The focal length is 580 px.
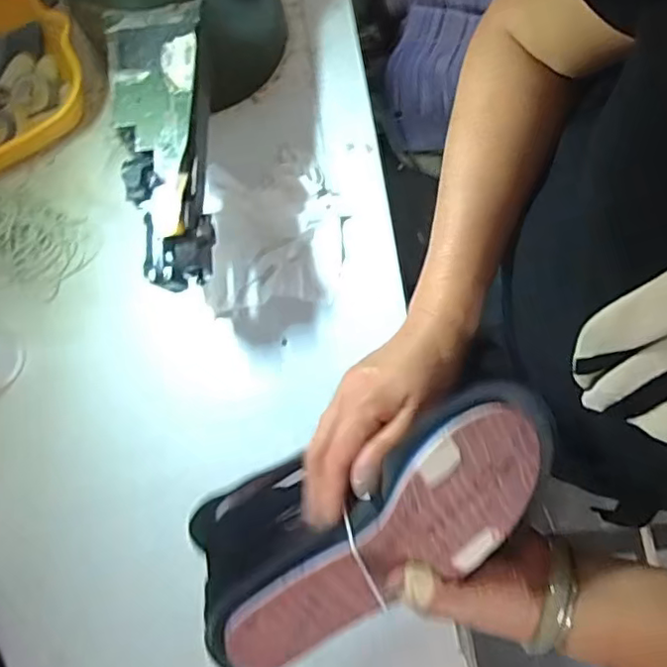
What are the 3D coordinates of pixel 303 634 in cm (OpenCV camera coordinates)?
(-1.5, 17.6, 41.0)

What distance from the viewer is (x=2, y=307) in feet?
2.153

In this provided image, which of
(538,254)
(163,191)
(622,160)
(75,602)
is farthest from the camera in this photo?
(75,602)

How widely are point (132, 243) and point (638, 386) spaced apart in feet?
1.848

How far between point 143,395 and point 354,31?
49.2 centimetres

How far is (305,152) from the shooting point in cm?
65.9

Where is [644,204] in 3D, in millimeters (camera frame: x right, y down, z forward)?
(198, -82, 345)

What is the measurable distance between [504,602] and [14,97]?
708 millimetres

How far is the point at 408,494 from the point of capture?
36.8cm

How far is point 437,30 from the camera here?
1.126 metres

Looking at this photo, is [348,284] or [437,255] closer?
[437,255]

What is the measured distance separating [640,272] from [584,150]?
0.086 metres

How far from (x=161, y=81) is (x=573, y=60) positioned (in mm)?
345

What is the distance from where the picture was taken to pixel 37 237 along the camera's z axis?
2.160ft

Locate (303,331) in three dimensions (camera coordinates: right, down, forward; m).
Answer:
(-0.029, -0.010, 0.642)

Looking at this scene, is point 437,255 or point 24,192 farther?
point 24,192

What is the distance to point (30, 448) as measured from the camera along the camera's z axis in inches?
25.10

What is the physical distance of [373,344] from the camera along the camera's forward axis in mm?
651

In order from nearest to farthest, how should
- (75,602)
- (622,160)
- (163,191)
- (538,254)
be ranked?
(622,160) < (538,254) < (163,191) < (75,602)

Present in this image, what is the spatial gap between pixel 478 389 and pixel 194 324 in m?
0.373

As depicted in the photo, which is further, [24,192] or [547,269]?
[24,192]

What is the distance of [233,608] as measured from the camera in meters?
0.400

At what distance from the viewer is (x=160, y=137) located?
0.479 metres
